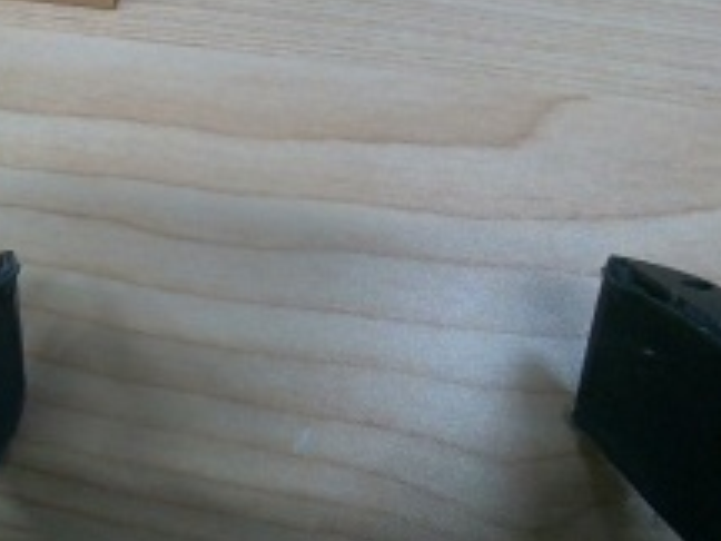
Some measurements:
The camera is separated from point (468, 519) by 106 mm.
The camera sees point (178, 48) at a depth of 134 mm.
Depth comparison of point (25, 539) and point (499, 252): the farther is point (499, 252).
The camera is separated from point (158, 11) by 137 mm.
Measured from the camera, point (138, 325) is 109 mm away.
